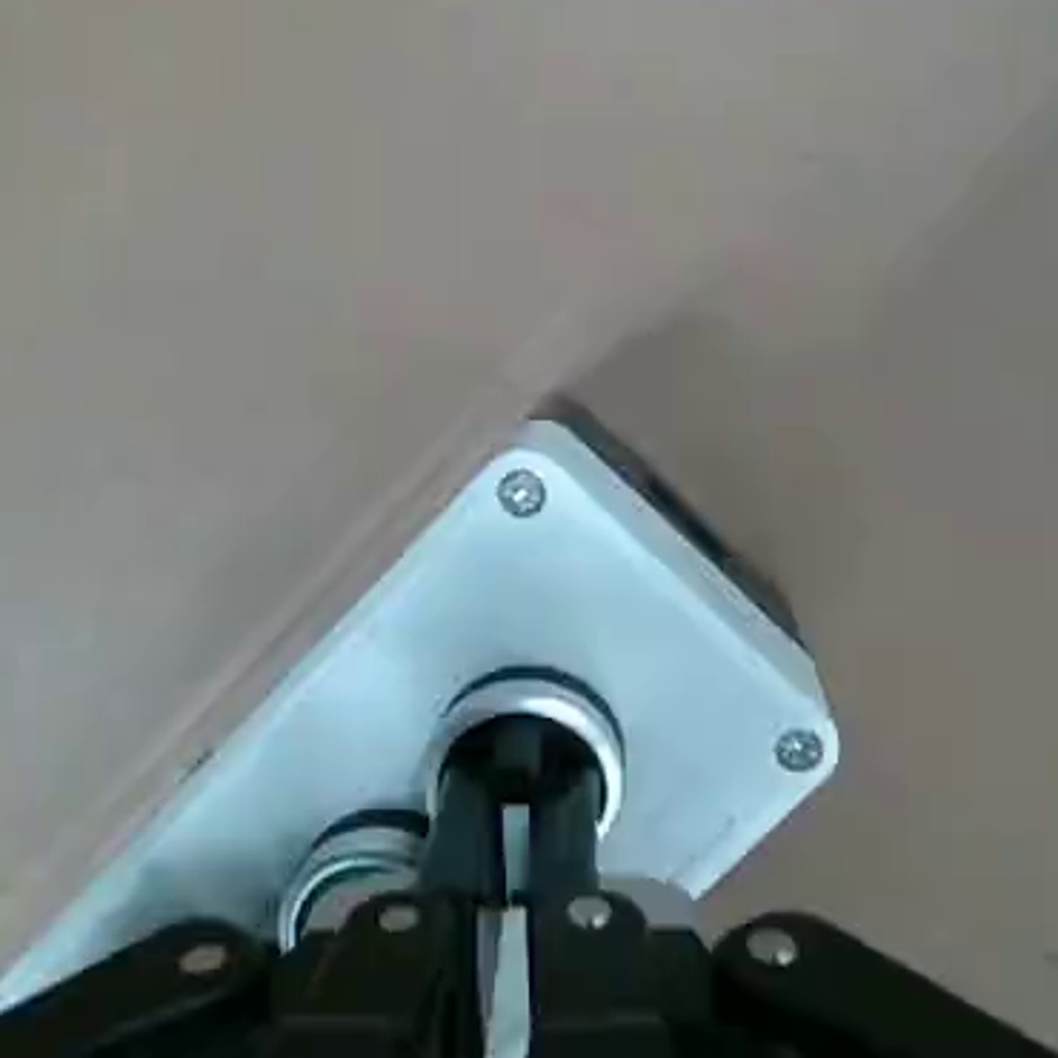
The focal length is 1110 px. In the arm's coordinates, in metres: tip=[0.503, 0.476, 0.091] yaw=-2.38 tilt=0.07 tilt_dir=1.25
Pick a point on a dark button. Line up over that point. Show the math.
Dark button: pixel (521, 722)
Where the gripper would land: (573, 629)
Error right in the image: about -0.002 m
Error up in the image: about 0.011 m (as if seen from straight overhead; perspective puts the point's pixel below the landing spot)
Image right, in the arm's axes = (cos(yaw), sin(yaw)) = (cos(-2.38), sin(-2.38)) = (-0.724, -0.690)
Image up, in the arm's axes = (-sin(yaw), cos(yaw)) = (0.690, -0.724)
Move = error right * image right + error up * image up = -0.002 * (-0.724, -0.690) + 0.011 * (0.690, -0.724) = (0.009, -0.007) m
Goal = tip + move = (0.503, 0.476) + (0.009, -0.007) = (0.512, 0.469) m
Length of the move = sqrt(0.009^2 + (-0.007)^2) = 0.011 m
Already lined up (within 0.02 m)? 0.011 < 0.02, so yes
